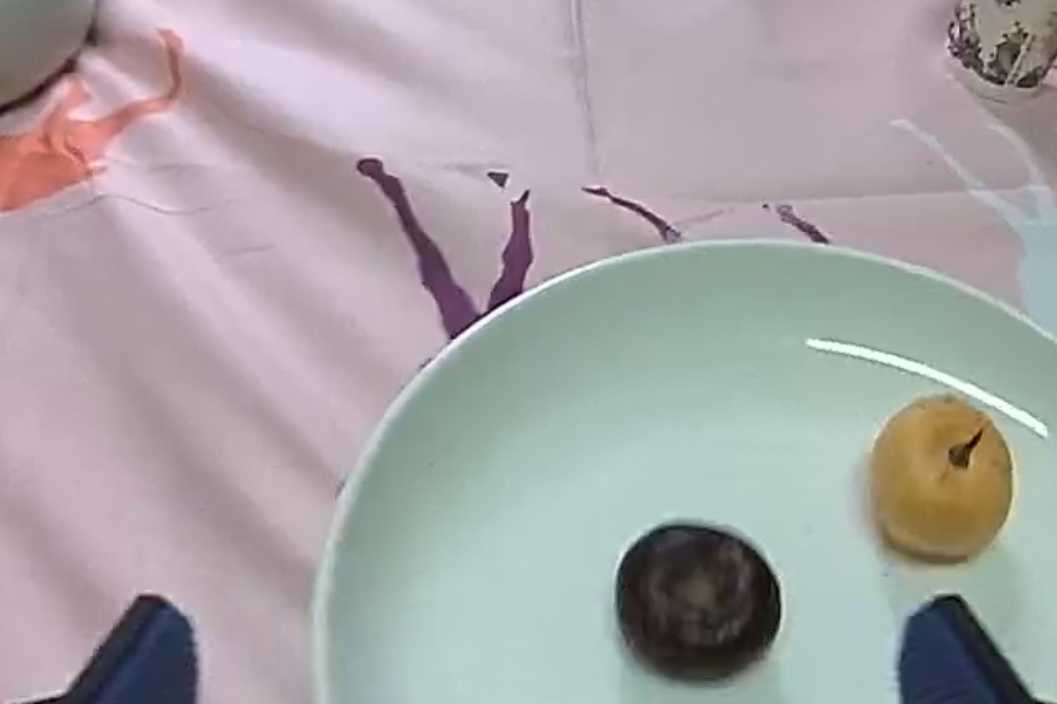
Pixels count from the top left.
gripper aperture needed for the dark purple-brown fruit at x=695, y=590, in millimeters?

41

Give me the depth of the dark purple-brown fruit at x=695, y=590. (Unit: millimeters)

245

